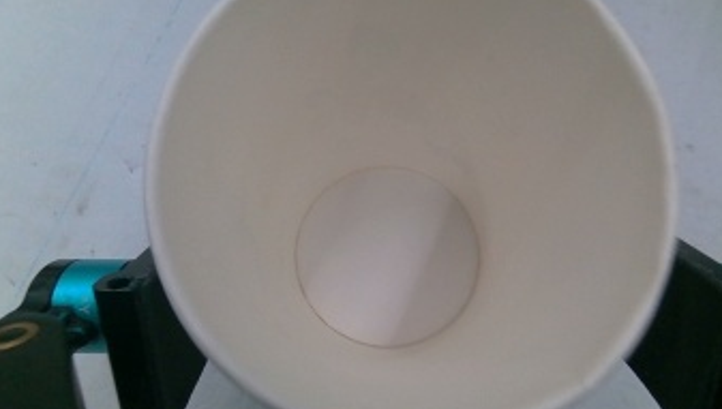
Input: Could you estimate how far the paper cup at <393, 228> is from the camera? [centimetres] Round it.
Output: 14cm.
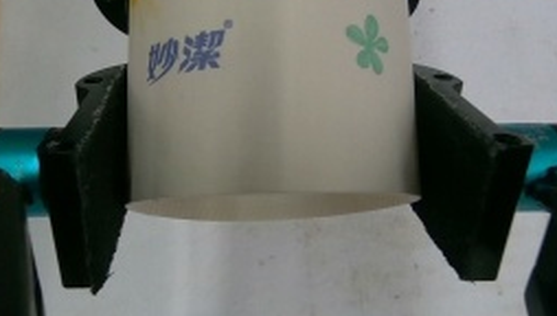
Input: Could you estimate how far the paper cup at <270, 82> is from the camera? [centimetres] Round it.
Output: 6cm.
